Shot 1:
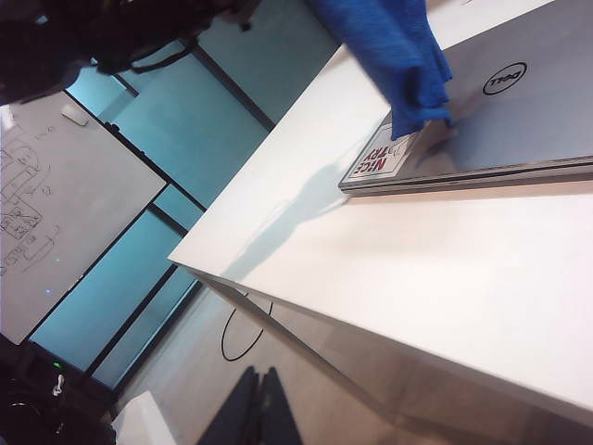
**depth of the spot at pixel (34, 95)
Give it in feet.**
The camera is separated from the spot at pixel (34, 95) by 1.1 ft.

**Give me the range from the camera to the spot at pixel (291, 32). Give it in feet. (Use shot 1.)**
In camera coordinates, the spot at pixel (291, 32) has a depth of 10.9 ft.

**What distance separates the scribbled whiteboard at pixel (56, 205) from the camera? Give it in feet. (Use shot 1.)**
The scribbled whiteboard at pixel (56, 205) sits 5.9 ft from the camera.

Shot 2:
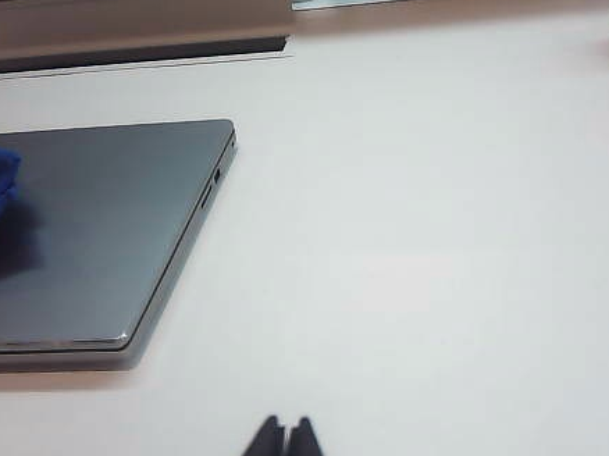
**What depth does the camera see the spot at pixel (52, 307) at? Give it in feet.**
The camera is separated from the spot at pixel (52, 307) by 1.1 ft.

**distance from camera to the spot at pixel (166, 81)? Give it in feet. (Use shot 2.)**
The spot at pixel (166, 81) has a depth from the camera of 2.0 ft.

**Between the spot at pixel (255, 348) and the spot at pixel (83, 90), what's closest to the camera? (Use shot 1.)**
Looking at the spot at pixel (255, 348) and the spot at pixel (83, 90), what sits nearer the lens is the spot at pixel (255, 348).

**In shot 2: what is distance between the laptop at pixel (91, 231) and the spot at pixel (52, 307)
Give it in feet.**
The spot at pixel (52, 307) lies at a distance from the laptop at pixel (91, 231) of about 0.2 ft.

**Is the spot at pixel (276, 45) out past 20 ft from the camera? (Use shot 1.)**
Nope.

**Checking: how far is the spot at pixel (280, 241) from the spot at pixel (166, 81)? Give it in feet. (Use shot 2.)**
A string stretched from the spot at pixel (280, 241) to the spot at pixel (166, 81) would measure 1.0 ft.

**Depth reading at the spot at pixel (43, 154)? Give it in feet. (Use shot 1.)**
The spot at pixel (43, 154) is at a depth of 5.7 ft.

